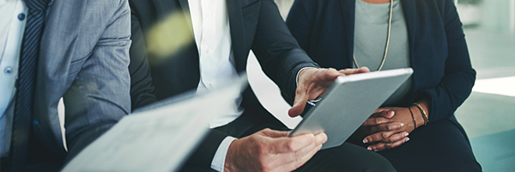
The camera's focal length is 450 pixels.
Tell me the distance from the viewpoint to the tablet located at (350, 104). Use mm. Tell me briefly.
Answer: Estimated at 733 mm.
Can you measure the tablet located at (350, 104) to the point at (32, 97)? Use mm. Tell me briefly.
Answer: They're about 541 mm apart.
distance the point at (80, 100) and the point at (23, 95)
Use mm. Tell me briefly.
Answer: That's roughly 90 mm.
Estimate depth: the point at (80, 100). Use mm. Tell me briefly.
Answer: The point at (80, 100) sits about 801 mm away.
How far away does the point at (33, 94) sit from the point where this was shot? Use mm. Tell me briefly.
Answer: Its depth is about 779 mm.
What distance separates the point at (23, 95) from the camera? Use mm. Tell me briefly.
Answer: The point at (23, 95) sits about 754 mm away.
